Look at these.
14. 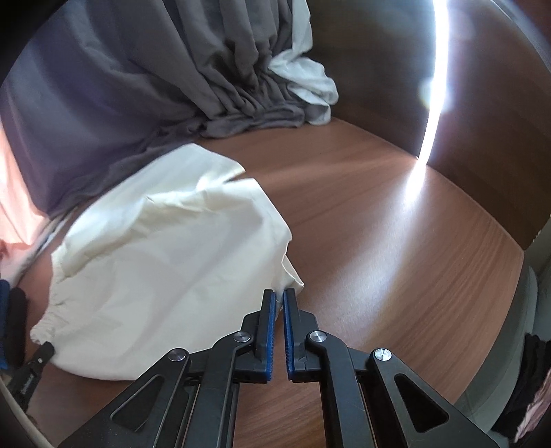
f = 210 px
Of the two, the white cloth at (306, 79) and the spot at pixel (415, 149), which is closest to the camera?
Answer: Looks like the spot at pixel (415, 149).
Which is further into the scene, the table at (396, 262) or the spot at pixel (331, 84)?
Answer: The spot at pixel (331, 84).
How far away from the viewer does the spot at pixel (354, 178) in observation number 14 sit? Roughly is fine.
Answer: It's 28 centimetres away.
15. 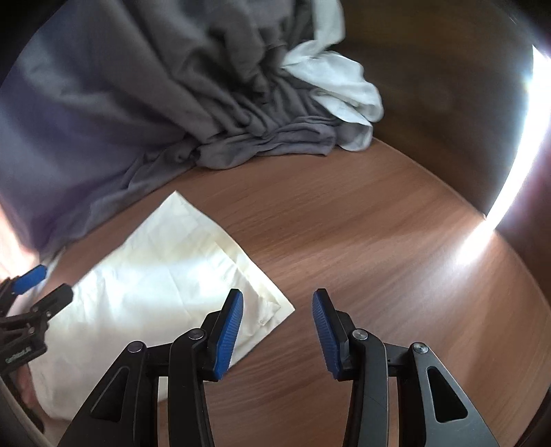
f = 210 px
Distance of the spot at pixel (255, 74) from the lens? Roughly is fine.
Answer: 22 centimetres or so.
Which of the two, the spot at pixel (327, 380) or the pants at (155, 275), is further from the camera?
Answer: The pants at (155, 275) are more distant.
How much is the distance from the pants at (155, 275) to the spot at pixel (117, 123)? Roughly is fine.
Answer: approx 24 centimetres
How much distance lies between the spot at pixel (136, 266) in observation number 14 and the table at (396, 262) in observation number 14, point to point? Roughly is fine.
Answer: Looks like 28 centimetres.
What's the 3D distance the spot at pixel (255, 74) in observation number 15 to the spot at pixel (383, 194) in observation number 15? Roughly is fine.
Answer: Around 23 centimetres.
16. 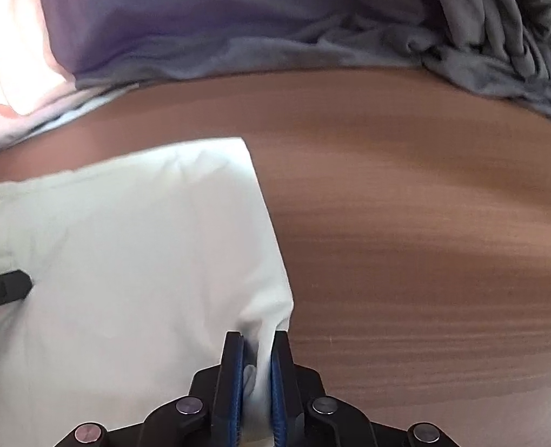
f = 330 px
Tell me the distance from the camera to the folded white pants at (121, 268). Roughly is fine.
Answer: About 17 centimetres.
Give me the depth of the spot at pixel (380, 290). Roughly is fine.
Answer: Approximately 17 centimetres.
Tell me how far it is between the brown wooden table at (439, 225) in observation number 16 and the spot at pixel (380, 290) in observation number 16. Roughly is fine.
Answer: Looks like 6 centimetres.
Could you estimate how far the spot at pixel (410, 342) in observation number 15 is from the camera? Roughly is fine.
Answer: Depth: 13 centimetres.
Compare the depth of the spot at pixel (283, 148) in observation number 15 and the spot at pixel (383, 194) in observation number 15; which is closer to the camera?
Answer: The spot at pixel (383, 194) in observation number 15 is the nearer one.
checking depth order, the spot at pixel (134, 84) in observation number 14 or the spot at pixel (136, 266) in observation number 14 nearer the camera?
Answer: Pretty sure it's the spot at pixel (136, 266) in observation number 14.
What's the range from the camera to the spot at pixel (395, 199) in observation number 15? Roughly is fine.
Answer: It's about 23 centimetres away.
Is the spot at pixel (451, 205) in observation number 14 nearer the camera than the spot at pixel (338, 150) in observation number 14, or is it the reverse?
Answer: I'd say the spot at pixel (451, 205) in observation number 14.
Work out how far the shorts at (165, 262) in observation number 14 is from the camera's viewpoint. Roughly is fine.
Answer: About 20 centimetres.
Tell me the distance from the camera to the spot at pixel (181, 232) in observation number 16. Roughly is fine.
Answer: It's roughly 18 centimetres from the lens.
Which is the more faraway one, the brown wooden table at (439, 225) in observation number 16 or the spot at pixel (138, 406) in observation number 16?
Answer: Probably the brown wooden table at (439, 225) in observation number 16.
